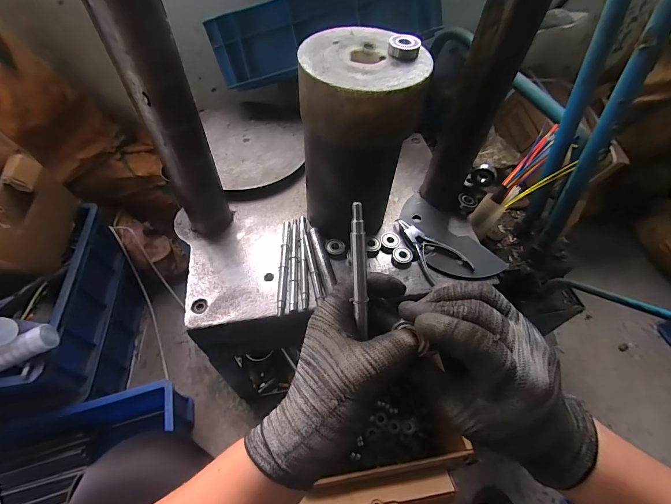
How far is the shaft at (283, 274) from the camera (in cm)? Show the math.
Edges: (287, 221), (281, 316)
Physical size: about 14.2 cm
Apparent size = sqrt((287 - 281)^2 + (316 - 221)^2) = 95 px
Focal length: about 330 px
Distance = focal length * physical size / apparent size = 330 * 14.2 / 95 = 49.3 cm
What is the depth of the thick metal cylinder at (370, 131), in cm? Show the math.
Edges: (367, 27), (367, 236)
Physical size: about 28.9 cm
Apparent size = 236 - 27 = 209 px
Distance = focal length * physical size / apparent size = 330 * 28.9 / 209 = 45.6 cm
